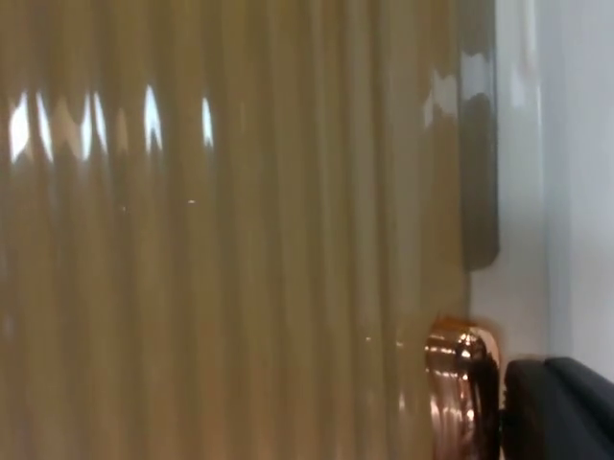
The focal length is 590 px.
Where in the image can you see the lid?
(222, 241)

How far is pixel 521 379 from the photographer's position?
12.1cm
